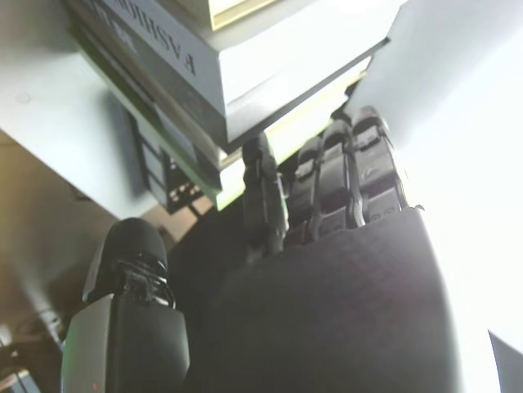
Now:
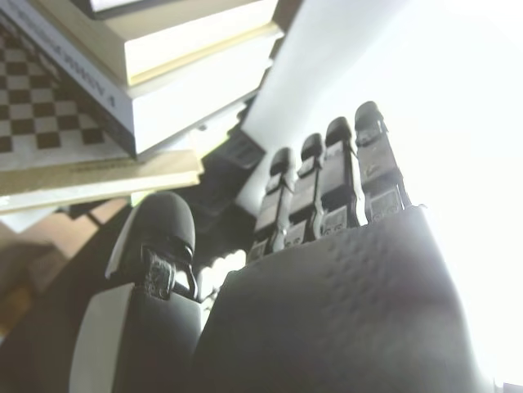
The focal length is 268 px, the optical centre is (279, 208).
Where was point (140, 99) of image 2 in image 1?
[230, 51]
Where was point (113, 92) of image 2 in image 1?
[191, 46]
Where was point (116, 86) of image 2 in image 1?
[194, 34]
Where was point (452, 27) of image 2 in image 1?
out of view
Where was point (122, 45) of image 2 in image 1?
out of view
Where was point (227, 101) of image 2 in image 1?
[344, 63]
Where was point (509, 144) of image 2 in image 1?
out of view
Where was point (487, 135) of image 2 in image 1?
out of view
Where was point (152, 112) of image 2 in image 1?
[247, 77]
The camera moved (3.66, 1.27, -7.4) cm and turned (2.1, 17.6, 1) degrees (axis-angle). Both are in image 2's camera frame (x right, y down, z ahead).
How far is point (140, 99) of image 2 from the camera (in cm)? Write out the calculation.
Match in image 1: (230, 51)
Lens distortion: small
Without the rotation = (230, 51) rotated by (-2.1, -17.6, -1) degrees = (136, 49)
Disparity in y = 49 - 99 = -50 px
Pixels from centre = 49 - 208 = -159 px
Depth = (focal length · move down - pixels from centre · move ahead) / disparity = (268 · 1.27 - (-159) · (-7.4)) / (-50) = (340.36 - 1176.6) / (-50) = -836.24 / (-50) = 16.7 cm
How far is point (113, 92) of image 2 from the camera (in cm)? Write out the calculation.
Match in image 1: (191, 46)
Lens distortion: small
Without the rotation = (191, 46) rotated by (-2.1, -17.6, -1) degrees = (86, 36)
Disparity in y = 36 - 92 = -56 px
Pixels from centre = 36 - 208 = -172 px
Depth = (focal length · move down - pixels from centre · move ahead) / disparity = (268 · 1.27 - (-172) · (-7.4)) / (-56) = (340.36 - 1272.8) / (-56) = -932.44 / (-56) = 16.7 cm
